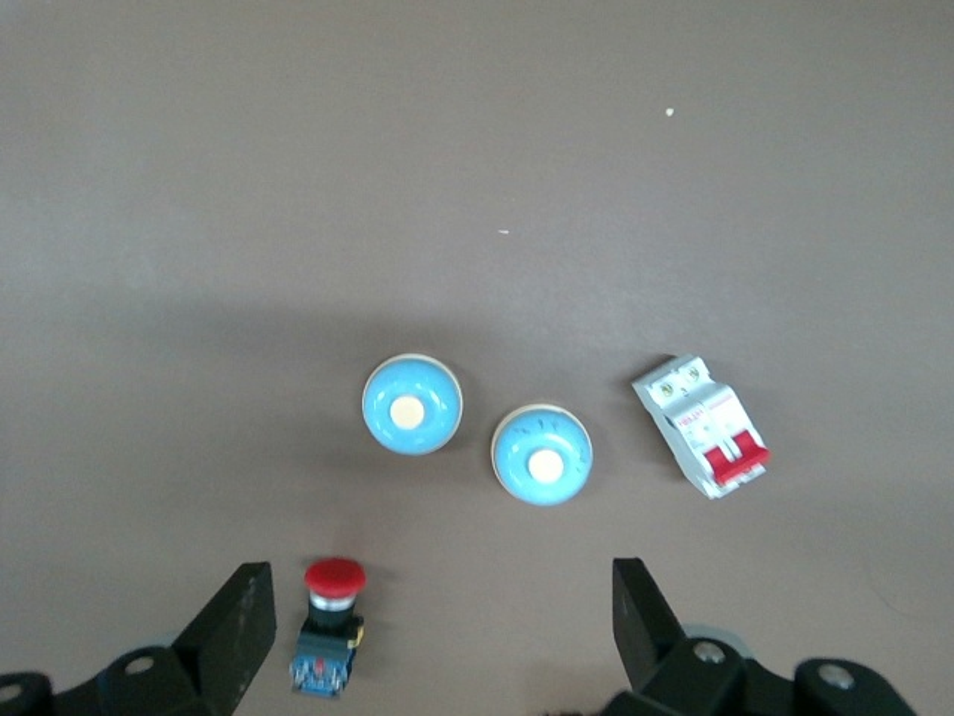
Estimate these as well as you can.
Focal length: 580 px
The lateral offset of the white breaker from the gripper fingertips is 139 millimeters right.
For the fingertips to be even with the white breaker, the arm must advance 144 millimeters.
